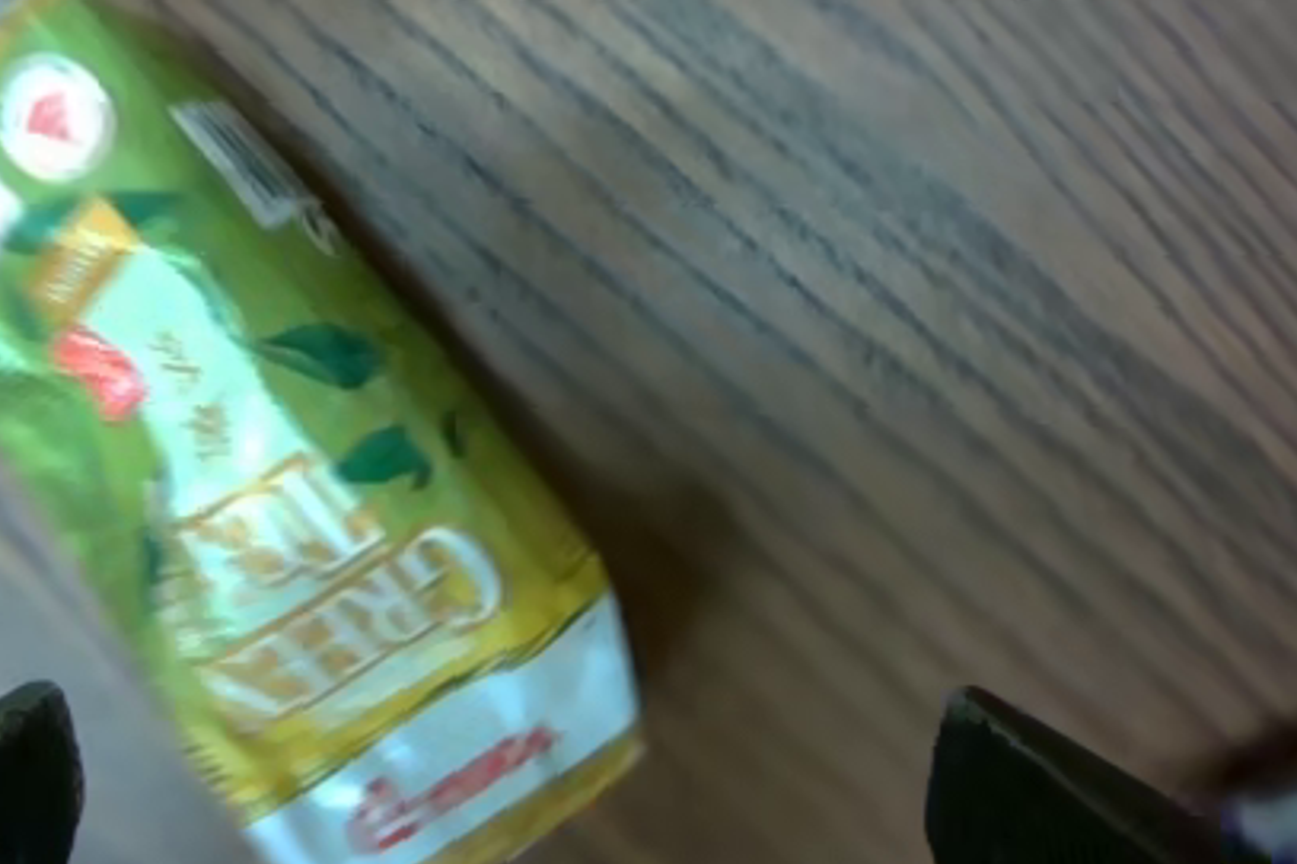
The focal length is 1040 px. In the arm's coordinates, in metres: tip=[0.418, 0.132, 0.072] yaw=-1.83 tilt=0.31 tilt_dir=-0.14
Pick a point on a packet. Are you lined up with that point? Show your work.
Packet: at (333, 556)
Where the gripper would land: (509, 602)
Offset right in the image ≈ -0.022 m
Offset up in the image ≈ 0.006 m
Image right, in the arm's axes = (cos(yaw), sin(yaw)) = (cos(-1.83), sin(-1.83)) = (-0.256, -0.967)
Image up, in the arm's axes = (-sin(yaw), cos(yaw)) = (0.967, -0.256)
Move = offset right × image right + offset up × image up = -0.022 × (-0.256, -0.967) + 0.006 × (0.967, -0.256) = (0.011, 0.020) m
New position = tip + move = (0.418, 0.132) + (0.011, 0.020) = (0.429, 0.152) m
Distance to move = √(0.011² + 0.020²) = 0.023 m
Lined up (within 0.02 m)? 0.023 ≥ 0.02, so no
